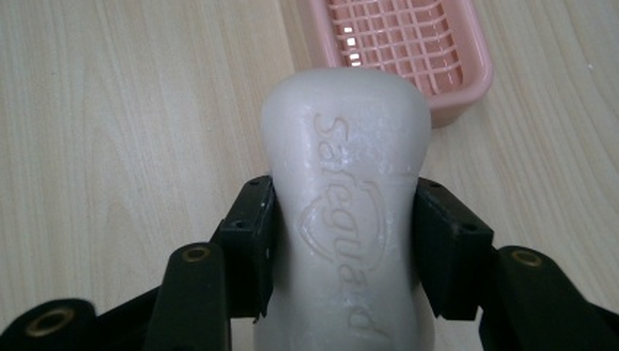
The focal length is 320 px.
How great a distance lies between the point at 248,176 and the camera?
0.177 m

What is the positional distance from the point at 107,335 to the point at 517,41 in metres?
0.247

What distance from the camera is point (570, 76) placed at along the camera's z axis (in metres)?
0.195

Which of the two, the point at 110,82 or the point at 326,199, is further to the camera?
the point at 110,82

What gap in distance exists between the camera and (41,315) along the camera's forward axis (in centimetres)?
5.4

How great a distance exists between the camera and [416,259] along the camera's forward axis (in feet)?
0.278

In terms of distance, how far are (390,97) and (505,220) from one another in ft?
0.473

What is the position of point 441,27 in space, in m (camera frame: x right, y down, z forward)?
(0.074, -0.083, 0.175)

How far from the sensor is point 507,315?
5.6 centimetres

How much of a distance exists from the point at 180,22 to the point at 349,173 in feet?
0.558

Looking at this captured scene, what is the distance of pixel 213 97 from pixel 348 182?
0.133 m

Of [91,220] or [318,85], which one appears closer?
[318,85]

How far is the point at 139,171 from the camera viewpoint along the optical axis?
6.87 inches

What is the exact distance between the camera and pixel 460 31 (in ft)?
0.544

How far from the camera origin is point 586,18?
202mm

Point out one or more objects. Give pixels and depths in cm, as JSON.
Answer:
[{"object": "white soap bar", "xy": [343, 212], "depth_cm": 7.6}]

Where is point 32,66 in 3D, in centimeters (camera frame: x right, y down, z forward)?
(-15.9, -6.3, 18.1)

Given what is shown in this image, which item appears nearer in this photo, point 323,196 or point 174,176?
point 323,196
